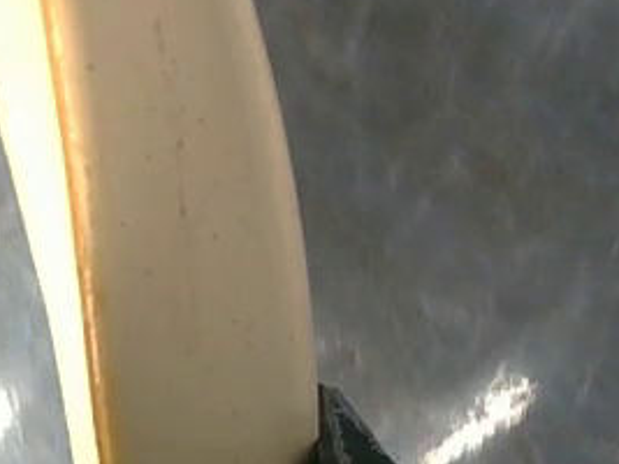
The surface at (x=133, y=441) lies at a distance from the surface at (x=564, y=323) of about 205 mm.
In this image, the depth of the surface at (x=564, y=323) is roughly 258 mm.
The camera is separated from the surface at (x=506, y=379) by 264 mm.
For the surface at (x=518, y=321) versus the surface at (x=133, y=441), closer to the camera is the surface at (x=133, y=441).
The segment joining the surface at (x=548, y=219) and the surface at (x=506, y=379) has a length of 48 mm.
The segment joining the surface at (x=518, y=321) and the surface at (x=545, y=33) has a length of 80 mm.
